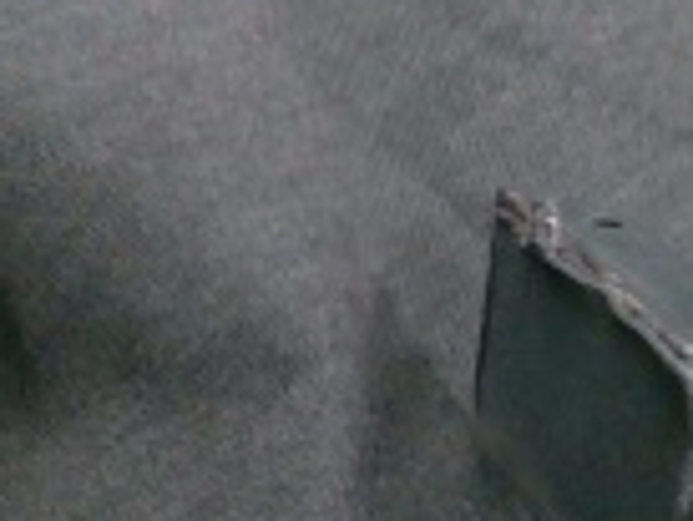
Locate a grey cloth with one point.
(270, 12)

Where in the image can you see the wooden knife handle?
This image doesn't seem to have a wooden knife handle in it.

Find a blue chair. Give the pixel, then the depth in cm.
No blue chair in view, so I can't say.

